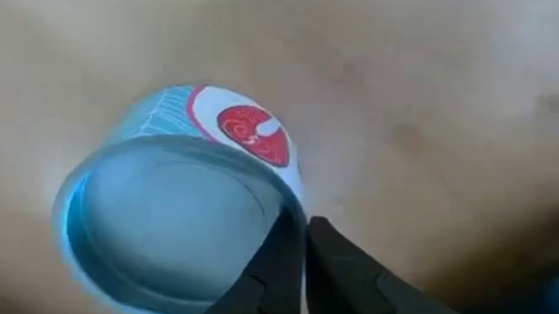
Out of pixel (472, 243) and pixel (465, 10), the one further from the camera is pixel (472, 243).
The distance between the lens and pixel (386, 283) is 7.0 cm.
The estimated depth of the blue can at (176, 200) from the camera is 11.4 cm.
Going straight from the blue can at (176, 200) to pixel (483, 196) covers 9.5 cm.
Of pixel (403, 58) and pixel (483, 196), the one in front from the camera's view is pixel (403, 58).
